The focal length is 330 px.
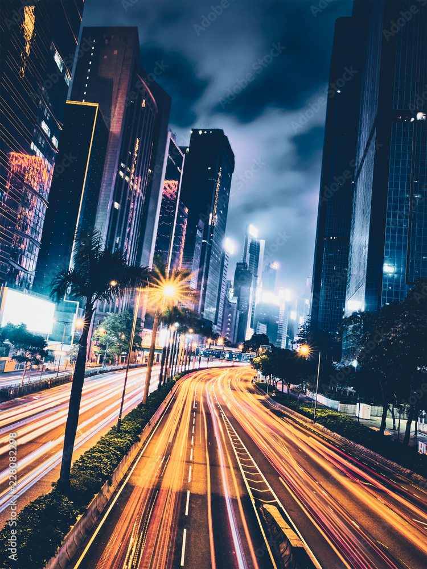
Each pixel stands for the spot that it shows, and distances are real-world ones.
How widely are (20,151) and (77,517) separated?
87.3m

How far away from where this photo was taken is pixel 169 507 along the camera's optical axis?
53.0 ft

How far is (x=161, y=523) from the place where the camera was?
14.7m

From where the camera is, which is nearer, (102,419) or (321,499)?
(321,499)

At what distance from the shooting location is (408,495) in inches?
845

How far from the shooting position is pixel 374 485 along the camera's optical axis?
2273 cm

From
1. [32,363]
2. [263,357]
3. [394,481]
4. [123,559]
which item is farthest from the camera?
[263,357]

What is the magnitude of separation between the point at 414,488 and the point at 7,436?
29.6 meters

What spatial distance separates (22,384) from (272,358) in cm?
4438

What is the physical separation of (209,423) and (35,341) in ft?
102

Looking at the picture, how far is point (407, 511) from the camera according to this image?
19.0 meters

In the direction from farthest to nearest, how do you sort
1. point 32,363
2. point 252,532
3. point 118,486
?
point 32,363, point 118,486, point 252,532

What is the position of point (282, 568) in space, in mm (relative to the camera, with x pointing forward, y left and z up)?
(12219, -2565, -10612)

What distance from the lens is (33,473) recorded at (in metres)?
18.5

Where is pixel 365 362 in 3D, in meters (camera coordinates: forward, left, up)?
(33.03, -15.39, -7.86)

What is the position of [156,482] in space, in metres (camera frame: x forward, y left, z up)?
(19.11, 3.35, -11.57)

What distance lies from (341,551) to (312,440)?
834 inches

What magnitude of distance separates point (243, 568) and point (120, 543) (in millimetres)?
4858

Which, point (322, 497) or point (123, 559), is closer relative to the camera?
point (123, 559)

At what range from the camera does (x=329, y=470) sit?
974 inches

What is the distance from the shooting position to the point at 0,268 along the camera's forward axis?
74.2 m

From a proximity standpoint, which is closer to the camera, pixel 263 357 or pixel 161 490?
pixel 161 490

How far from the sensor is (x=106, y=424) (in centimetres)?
3086
